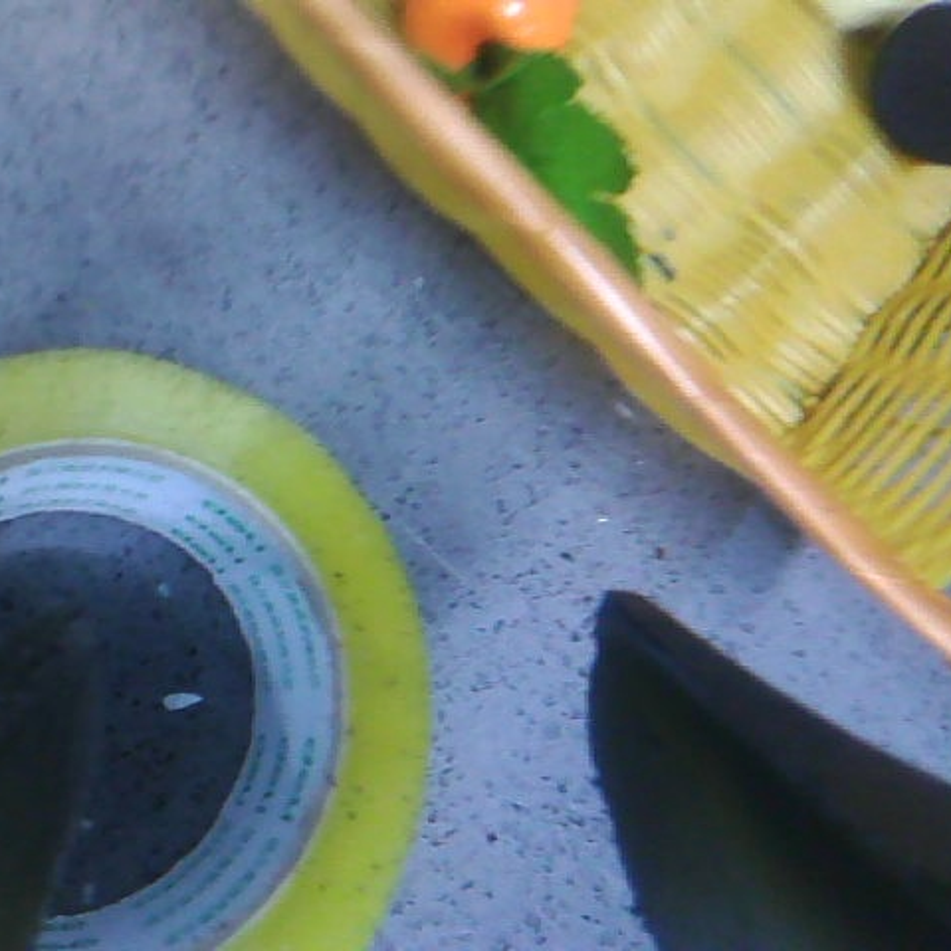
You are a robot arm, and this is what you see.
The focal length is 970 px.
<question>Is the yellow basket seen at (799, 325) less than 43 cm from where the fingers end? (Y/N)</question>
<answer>Y</answer>
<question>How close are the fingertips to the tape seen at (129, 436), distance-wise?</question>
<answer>Around 0.065 m to the tape seen at (129, 436).</answer>
